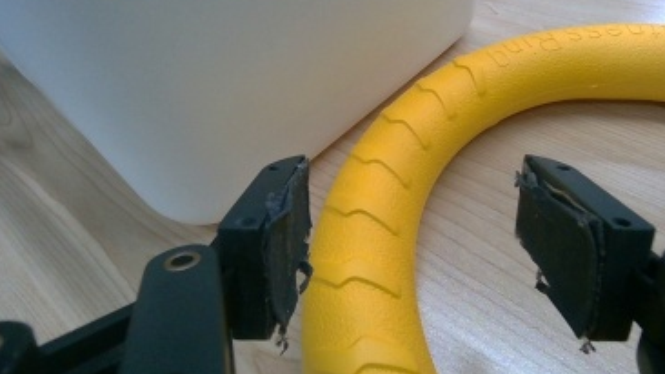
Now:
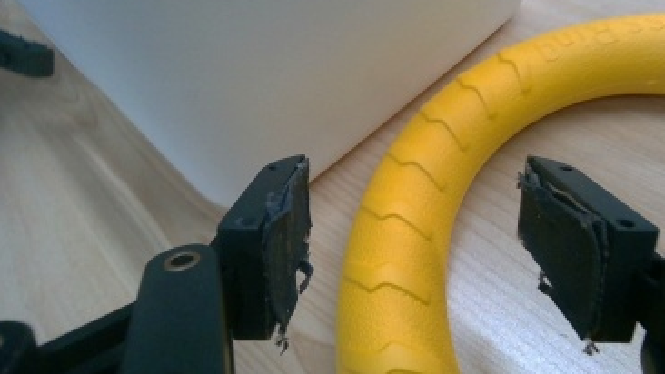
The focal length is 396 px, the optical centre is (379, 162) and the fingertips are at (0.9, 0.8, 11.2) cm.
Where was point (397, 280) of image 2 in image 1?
[365, 274]
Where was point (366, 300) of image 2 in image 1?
[333, 297]
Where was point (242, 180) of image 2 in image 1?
[203, 193]
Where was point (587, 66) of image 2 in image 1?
[536, 71]
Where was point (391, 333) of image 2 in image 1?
[361, 328]
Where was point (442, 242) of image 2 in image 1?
[409, 238]
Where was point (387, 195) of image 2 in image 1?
[352, 192]
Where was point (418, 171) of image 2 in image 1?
[382, 168]
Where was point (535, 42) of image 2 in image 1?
[486, 50]
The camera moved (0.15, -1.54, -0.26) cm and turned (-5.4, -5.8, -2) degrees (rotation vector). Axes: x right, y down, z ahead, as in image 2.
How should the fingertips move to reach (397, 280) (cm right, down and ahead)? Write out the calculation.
Same point in image 1: (365, 274)
Lens distortion: small
Corrected for the turn = (365, 274) rotated by (5.4, 5.8, 2) degrees = (402, 235)
Parallax in y = 235 - 280 = -45 px
Pixels from centre = 235 - 162 = 73 px
Depth = (focal length * move down - pixels from centre * move ahead) / parallax = (396 * (-1.54) - 73 * (-0.26)) / (-45) = (-609.84 - (-18.98)) / (-45) = -590.86 / (-45) = 13.1 cm
Right of the camera = (x - centre x) * depth / focal length = (397 - 379) * 13.1 / 396 = 0.6 cm
Down from the camera = (y - centre y) * depth / focal length = (280 - 162) * 13.1 / 396 = 3.9 cm
Offset = (right, down, depth) - fingertips = (0.6, 3.9, 13.1) - (0.9, 0.8, 11.2) = (-0.3, 3.1, 1.9) cm
Between the fingers? no
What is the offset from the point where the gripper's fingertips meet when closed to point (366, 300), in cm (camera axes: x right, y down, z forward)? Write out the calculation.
Same point in image 1: (333, 297)
Lens distortion: small
Corrected for the turn = (333, 297) rotated by (5.4, 5.8, 2) degrees = (370, 255)
Parallax in y = 255 - 300 = -45 px
Pixels from centre = 255 - 162 = 93 px
Depth = (focal length * move down - pixels from centre * move ahead) / parallax = (396 * (-1.54) - 93 * (-0.26)) / (-45) = (-609.84 - (-24.18)) / (-45) = -585.66 / (-45) = 13.0 cm
Right of the camera = (x - centre x) * depth / focal length = (366 - 379) * 13.0 / 396 = -0.4 cm
Down from the camera = (y - centre y) * depth / focal length = (300 - 162) * 13.0 / 396 = 4.5 cm
Offset = (right, down, depth) - fingertips = (-0.4, 4.5, 13.0) - (0.9, 0.8, 11.2) = (-1.3, 3.7, 1.8) cm
Between the fingers? no
